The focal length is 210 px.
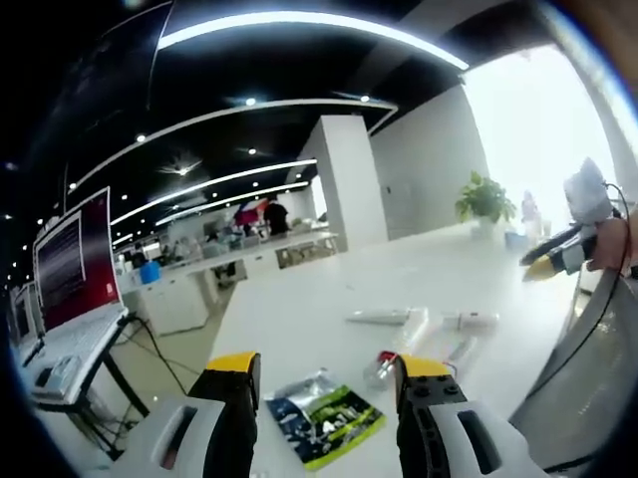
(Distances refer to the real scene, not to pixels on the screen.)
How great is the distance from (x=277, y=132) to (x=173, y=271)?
9.509 feet

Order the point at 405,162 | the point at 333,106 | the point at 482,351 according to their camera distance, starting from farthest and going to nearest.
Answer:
1. the point at 405,162
2. the point at 333,106
3. the point at 482,351

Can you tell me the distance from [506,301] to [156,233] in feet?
22.003

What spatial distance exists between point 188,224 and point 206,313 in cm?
345.2

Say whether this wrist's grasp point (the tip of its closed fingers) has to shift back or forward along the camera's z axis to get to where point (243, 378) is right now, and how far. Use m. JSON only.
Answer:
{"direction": "back", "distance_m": 0.046}

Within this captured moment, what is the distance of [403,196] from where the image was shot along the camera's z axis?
3182 millimetres

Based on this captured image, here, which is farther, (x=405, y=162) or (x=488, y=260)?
(x=405, y=162)

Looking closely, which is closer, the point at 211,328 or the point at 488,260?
the point at 488,260

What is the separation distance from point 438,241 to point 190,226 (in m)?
5.694

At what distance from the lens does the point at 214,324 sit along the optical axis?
229.2cm

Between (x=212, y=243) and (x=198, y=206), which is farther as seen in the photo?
(x=198, y=206)

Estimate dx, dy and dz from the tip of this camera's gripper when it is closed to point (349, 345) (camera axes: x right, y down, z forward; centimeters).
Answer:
(4.3, 11.8, 27.0)

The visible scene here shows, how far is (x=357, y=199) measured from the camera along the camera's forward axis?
9.410 ft

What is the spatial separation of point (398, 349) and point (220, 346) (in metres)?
0.430

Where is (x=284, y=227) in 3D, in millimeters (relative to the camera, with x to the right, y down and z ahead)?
(-950, -694, 4409)

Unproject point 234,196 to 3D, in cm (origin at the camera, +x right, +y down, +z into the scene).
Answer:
(-248.1, -166.9, 498.7)

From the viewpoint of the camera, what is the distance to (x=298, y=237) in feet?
11.047

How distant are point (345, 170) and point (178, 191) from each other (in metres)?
4.030

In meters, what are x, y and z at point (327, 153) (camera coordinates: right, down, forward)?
(-0.023, -1.504, 2.722)

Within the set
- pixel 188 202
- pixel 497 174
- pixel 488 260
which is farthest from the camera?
pixel 188 202

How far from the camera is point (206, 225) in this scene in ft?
15.236

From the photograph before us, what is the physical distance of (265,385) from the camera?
1.015 feet

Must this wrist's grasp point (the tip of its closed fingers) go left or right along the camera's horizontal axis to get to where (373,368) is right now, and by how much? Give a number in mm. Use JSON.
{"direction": "right", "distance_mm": 68}

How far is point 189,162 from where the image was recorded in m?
3.089

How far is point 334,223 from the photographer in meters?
3.154

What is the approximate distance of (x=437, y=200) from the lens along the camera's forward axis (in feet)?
8.385

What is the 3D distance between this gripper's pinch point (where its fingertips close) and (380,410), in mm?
191
